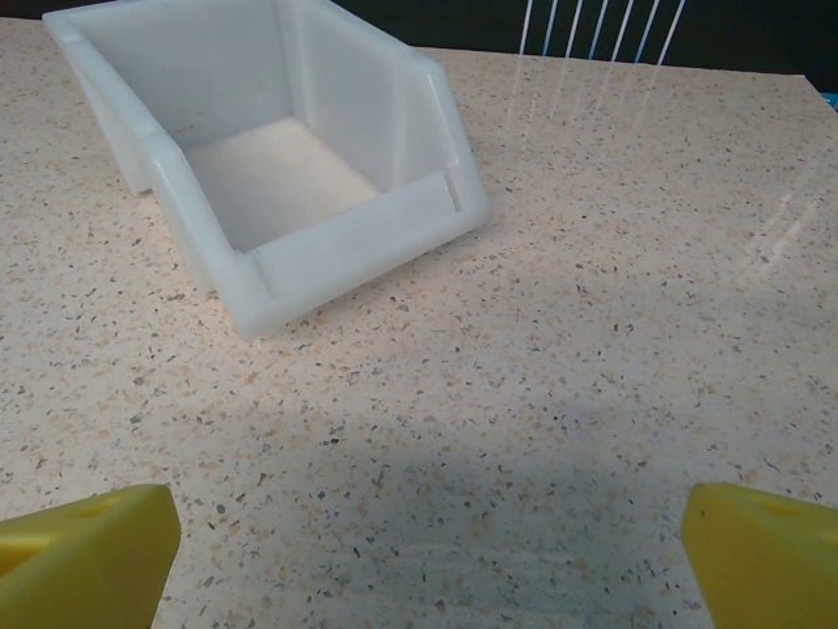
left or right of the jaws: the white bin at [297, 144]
That's left.
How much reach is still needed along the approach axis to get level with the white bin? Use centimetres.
25.5 centimetres.
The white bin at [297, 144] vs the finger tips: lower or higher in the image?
In the image, the white bin at [297, 144] appears higher than the finger tips.
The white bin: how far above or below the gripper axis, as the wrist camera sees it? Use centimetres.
Just 3.0 centimetres up.
